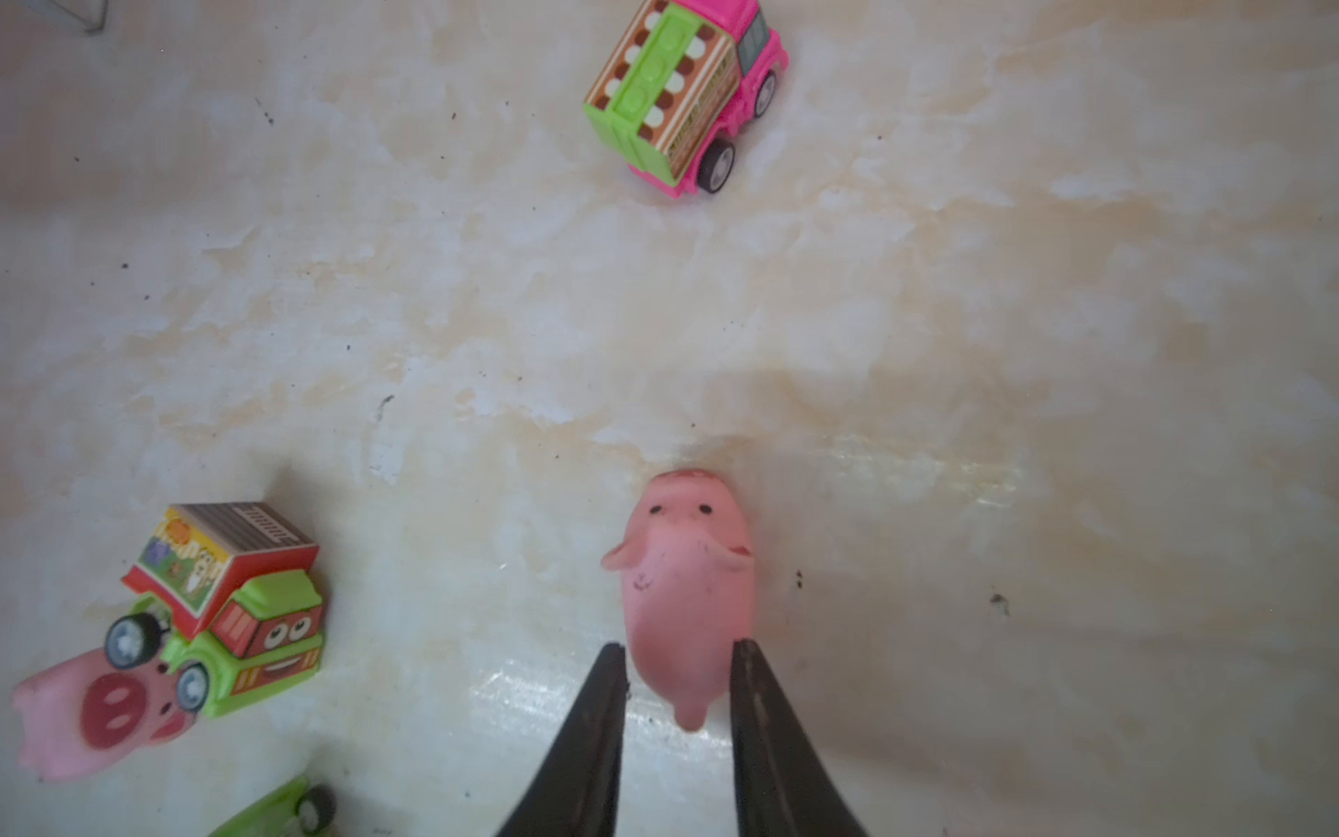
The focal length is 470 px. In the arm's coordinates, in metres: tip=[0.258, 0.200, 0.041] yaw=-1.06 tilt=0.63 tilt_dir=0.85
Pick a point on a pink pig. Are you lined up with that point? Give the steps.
Pink pig: at (681, 556)
Where the gripper would land, going straight down: (671, 663)
Error right in the picture ≈ 0.002 m
Error up in the picture ≈ 0.020 m
Picture right, in the arm's axes = (cos(yaw), sin(yaw)) = (cos(-1.06), sin(-1.06)) = (0.489, -0.872)
Picture up, in the arm's axes = (-sin(yaw), cos(yaw)) = (0.872, 0.489)
Move = error right * picture right + error up * picture up = 0.002 * (0.489, -0.872) + 0.020 * (0.872, 0.489) = (0.018, 0.008) m
Target = tip + move = (0.258, 0.200) + (0.018, 0.008) = (0.276, 0.208) m
Distance to move = sqrt(0.018^2 + 0.008^2) = 0.01970 m
Lined up (within 0.02 m)? 0.01970 < 0.02, so yes
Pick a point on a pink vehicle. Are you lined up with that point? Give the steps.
Pink vehicle: at (690, 74)
Where the gripper would land, going straight down: (671, 663)
Error right in the picture ≈ 0.006 m
Error up in the picture ≈ 0.117 m
Picture right, in the arm's axes = (cos(yaw), sin(yaw)) = (cos(-1.06), sin(-1.06)) = (0.489, -0.872)
Picture up, in the arm's axes = (-sin(yaw), cos(yaw)) = (0.872, 0.489)
Move = error right * picture right + error up * picture up = 0.006 * (0.489, -0.872) + 0.117 * (0.872, 0.489) = (0.105, 0.052) m
Target = tip + move = (0.258, 0.200) + (0.105, 0.052) = (0.363, 0.252) m
Distance to move = sqrt(0.105^2 + 0.052^2) = 0.117 m
Lined up (within 0.02 m)? 0.117 >= 0.02, so no
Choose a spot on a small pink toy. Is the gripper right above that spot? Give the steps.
Small pink toy: at (123, 713)
Where the gripper would land, going straight down: (671, 663)
Error right in the picture ≈ -0.163 m
Error up in the picture ≈ -0.028 m
Picture right, in the arm's axes = (cos(yaw), sin(yaw)) = (cos(-1.06), sin(-1.06)) = (0.489, -0.872)
Picture up, in the arm's axes = (-sin(yaw), cos(yaw)) = (0.872, 0.489)
Move = error right * picture right + error up * picture up = -0.163 * (0.489, -0.872) + (-0.028) * (0.872, 0.489) = (-0.104, 0.128) m
Target = tip + move = (0.258, 0.200) + (-0.104, 0.128) = (0.154, 0.328) m
Distance to move = sqrt((-0.104)^2 + 0.128^2) = 0.165 m
Lined up (within 0.02 m)? 0.165 >= 0.02, so no
